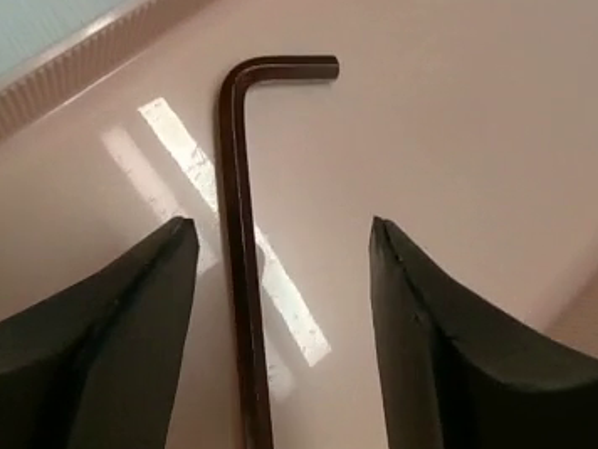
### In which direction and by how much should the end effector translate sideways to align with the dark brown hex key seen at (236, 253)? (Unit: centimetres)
left: 1.6 cm

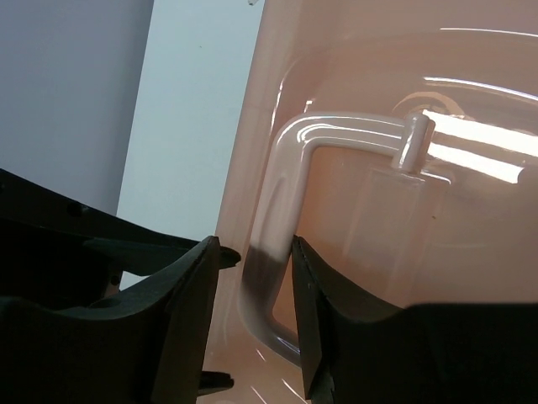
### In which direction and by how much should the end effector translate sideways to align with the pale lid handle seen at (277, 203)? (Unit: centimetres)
right: 1.0 cm

